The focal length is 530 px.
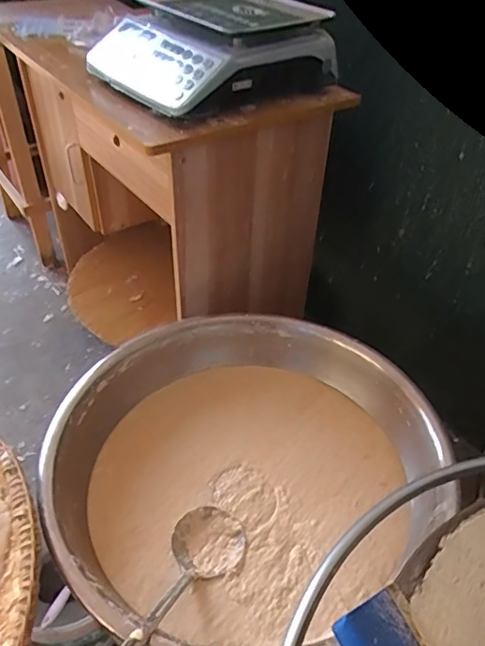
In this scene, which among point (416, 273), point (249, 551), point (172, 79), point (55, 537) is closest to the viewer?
point (55, 537)

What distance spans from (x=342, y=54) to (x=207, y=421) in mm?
793

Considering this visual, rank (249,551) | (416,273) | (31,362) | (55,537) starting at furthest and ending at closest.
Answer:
(31,362) > (416,273) > (249,551) > (55,537)

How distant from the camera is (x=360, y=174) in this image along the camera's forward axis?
124.7cm

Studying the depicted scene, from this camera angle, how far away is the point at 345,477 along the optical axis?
86.2cm

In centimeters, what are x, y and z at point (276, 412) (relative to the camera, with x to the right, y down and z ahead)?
(6.3, 16.5, 95.9)

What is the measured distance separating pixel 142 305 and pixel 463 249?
782mm

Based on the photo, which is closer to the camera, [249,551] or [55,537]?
[55,537]

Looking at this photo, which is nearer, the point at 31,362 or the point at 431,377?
the point at 431,377

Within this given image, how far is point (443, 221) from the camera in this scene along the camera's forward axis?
1.13m

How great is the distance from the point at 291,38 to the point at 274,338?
1.661 feet

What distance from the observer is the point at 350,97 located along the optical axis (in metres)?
0.96

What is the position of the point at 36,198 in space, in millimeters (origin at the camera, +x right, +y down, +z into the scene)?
(-615, -372, 1604)

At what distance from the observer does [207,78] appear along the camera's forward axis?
799mm

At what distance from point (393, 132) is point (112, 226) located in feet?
2.26

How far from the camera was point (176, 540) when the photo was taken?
781 mm

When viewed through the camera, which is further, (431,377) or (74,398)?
(431,377)

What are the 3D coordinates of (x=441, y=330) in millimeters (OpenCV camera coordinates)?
(471, 20, 1241)

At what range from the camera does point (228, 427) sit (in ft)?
3.05

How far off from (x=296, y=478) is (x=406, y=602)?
400mm

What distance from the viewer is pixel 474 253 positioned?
1100mm

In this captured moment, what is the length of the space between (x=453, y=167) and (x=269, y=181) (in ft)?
1.22

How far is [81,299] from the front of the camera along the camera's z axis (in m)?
1.39
